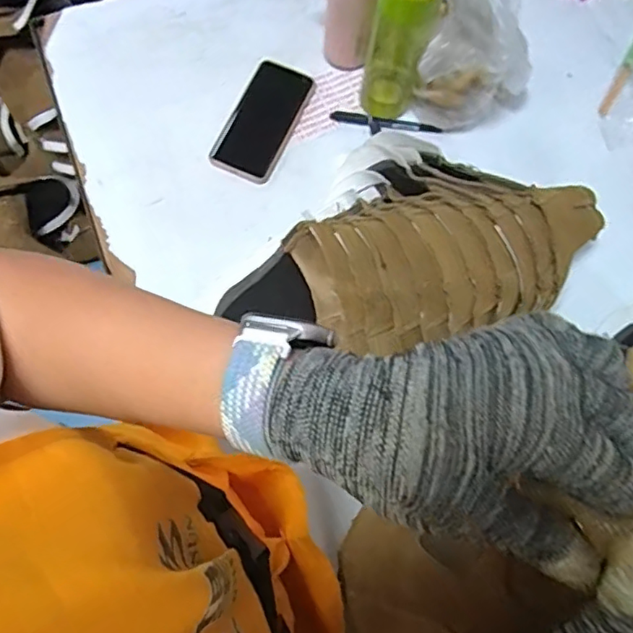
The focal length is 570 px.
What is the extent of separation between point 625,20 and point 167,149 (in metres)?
0.670

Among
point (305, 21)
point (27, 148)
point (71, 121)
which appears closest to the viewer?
point (71, 121)

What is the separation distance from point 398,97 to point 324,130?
10.1cm

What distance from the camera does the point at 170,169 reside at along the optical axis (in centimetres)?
73.0

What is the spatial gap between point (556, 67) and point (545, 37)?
0.168 feet

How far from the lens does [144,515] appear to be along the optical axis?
252 mm

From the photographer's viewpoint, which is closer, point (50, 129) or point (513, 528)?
point (513, 528)

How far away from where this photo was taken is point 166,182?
72.5cm

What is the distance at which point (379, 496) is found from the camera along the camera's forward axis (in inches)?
8.58

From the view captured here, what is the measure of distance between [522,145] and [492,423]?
2.151ft

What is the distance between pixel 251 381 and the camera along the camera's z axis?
237mm

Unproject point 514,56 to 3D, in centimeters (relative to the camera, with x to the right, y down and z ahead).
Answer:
(23.7, -31.1, 72.6)

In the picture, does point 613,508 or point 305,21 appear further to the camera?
point 305,21

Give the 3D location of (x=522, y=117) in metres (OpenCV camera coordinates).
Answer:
(0.268, -0.259, 0.783)

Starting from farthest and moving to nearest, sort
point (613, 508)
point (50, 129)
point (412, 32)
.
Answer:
point (50, 129)
point (412, 32)
point (613, 508)

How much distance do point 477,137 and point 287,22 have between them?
0.314 m

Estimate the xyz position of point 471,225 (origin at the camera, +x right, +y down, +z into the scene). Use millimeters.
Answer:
(141, -82, 538)

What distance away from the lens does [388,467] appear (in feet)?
0.698

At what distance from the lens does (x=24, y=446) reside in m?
0.223

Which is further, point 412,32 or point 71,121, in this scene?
point 71,121

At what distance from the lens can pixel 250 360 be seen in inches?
9.41

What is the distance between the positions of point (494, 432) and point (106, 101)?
730mm

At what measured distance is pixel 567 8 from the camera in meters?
0.864
